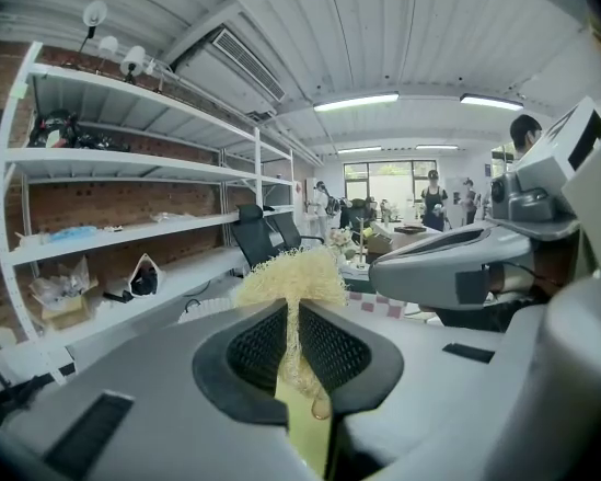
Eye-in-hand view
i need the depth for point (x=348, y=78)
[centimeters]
168.1 centimeters
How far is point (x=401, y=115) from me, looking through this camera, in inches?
103.4 inches
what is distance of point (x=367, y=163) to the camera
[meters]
5.289 meters
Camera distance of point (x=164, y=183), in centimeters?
128.0 centimeters
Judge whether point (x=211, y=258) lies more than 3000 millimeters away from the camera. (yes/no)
no
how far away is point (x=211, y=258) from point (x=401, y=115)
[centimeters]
428.0 centimeters
